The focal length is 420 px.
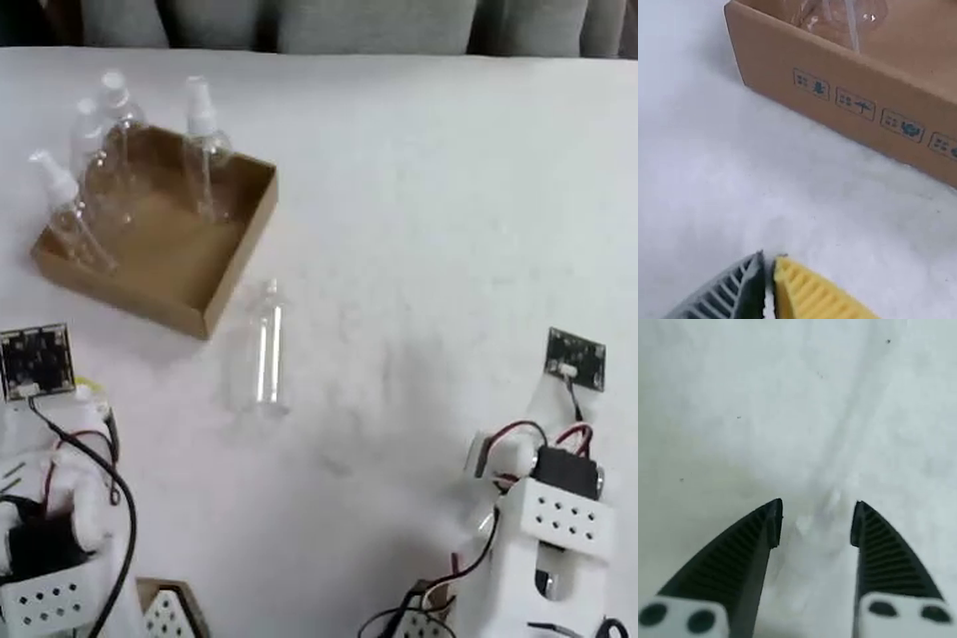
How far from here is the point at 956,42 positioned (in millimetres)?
228

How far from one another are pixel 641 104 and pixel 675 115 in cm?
2.0

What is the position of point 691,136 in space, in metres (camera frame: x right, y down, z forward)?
(-0.052, -0.011, 0.205)

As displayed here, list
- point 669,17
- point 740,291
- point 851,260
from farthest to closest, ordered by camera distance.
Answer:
point 669,17 → point 851,260 → point 740,291

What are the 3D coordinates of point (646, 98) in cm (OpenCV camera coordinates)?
(-7.8, -3.1, 21.9)

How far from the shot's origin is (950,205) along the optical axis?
0.18 meters

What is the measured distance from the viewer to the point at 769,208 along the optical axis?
7.21 inches

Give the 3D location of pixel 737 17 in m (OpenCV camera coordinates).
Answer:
(-0.024, -0.057, 0.173)

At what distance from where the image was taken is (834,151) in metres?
0.20

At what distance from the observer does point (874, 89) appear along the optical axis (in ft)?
0.53

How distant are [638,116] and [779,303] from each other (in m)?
0.14

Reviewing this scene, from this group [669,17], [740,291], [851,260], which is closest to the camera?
[740,291]

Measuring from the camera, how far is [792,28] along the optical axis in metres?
0.17

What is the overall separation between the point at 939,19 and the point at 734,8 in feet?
0.41

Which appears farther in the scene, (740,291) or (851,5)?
(851,5)

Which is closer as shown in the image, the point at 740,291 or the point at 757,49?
the point at 740,291

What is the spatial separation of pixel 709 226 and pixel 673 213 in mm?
18

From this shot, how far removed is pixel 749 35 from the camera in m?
0.18

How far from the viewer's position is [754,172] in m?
0.19

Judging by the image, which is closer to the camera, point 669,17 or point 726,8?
point 726,8

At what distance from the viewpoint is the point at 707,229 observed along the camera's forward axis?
179 mm

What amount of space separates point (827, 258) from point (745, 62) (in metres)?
0.10

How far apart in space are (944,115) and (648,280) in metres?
0.13
